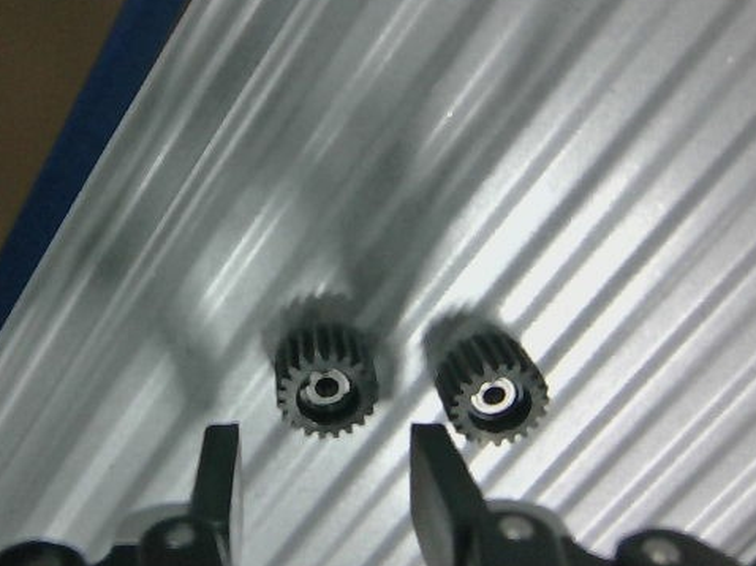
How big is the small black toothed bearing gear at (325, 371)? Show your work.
Physical size ≈ 2.3 cm
Edge pixels: (322, 323), (330, 433)
Size in the image = sqrt((330 - 322)^2 + (433 - 323)^2) = 110 px
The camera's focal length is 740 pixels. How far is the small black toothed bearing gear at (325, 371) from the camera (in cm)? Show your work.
Distance = focal length * physical size / size in the image = 740 * 2.3 / 110 = 15.5 cm
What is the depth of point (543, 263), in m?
0.15
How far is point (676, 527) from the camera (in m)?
0.18
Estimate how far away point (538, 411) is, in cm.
15.3
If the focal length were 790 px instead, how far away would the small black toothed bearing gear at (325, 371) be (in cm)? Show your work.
Distance = focal length * physical size / size in the image = 790 * 2.3 / 110 = 16.5 cm
